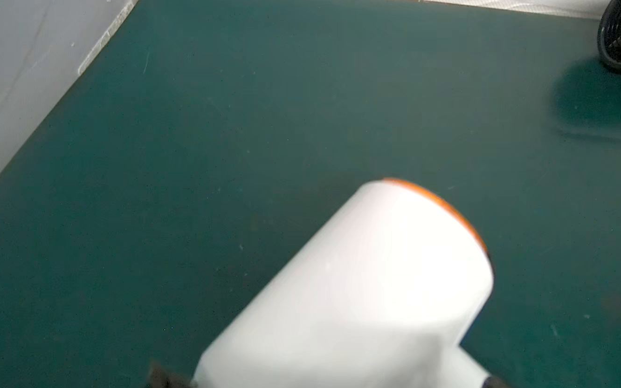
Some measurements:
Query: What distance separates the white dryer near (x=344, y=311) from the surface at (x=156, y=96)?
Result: 25.3 cm
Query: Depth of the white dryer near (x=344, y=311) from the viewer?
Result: 9.9 cm
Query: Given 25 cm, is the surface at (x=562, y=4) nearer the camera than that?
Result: no
